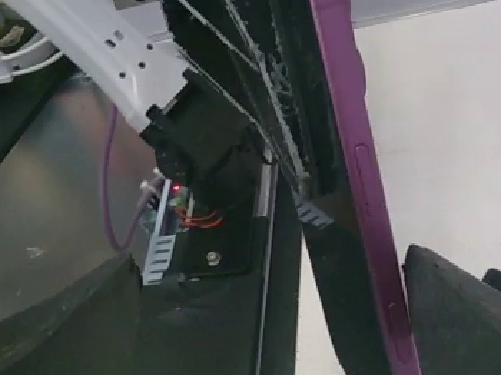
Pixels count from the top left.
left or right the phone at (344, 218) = Right.
